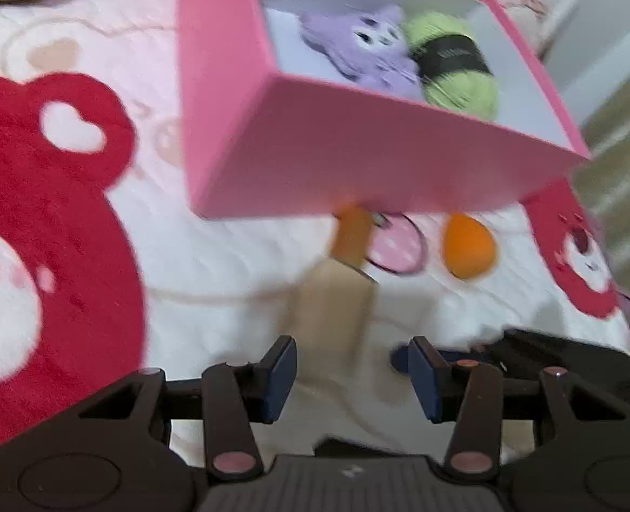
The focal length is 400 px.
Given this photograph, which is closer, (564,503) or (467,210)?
(564,503)

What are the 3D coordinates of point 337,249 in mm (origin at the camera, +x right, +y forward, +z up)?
(13, 239, 4)

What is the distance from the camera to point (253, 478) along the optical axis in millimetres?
61

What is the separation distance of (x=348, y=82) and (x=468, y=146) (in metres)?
0.148

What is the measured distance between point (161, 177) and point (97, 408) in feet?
0.526

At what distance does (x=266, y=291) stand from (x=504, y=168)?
0.174 meters

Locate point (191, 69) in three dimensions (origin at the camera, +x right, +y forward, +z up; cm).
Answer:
(-7.4, 21.0, 10.9)

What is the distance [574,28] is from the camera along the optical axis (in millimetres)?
635

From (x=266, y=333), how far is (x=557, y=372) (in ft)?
0.482

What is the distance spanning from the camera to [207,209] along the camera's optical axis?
0.665ft

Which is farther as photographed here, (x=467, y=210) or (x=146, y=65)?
(x=467, y=210)

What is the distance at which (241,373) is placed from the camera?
10.3 centimetres

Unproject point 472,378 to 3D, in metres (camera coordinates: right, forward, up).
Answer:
(0.039, 0.090, -0.030)

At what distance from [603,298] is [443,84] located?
1.049ft

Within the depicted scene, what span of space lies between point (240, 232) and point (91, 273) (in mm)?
86

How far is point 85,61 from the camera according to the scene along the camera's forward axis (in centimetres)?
21.0

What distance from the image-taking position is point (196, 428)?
16.5 cm

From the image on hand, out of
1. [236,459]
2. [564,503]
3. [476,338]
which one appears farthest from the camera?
[476,338]

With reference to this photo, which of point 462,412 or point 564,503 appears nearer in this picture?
point 564,503

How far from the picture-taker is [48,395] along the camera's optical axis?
14.0cm

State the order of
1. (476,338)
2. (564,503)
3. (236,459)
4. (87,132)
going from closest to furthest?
(564,503) → (236,459) → (87,132) → (476,338)

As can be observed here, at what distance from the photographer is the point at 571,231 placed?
1.334 ft

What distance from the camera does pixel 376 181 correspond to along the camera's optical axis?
0.223 m
